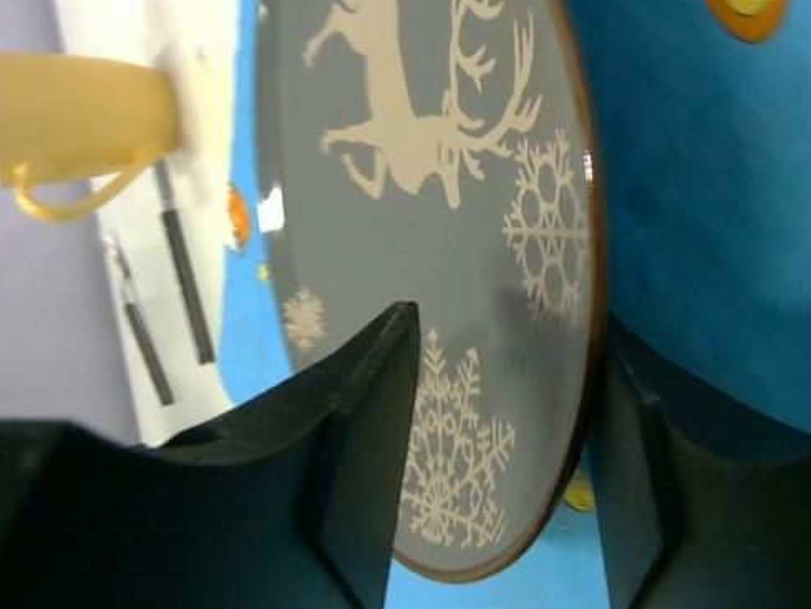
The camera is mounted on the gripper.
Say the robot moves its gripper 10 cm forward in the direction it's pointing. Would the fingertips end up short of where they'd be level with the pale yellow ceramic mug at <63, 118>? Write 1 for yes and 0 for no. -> 1
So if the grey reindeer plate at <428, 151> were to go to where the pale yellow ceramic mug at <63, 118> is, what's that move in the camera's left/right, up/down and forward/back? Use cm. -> 23.6 to the left, 4.2 up and 19.7 forward
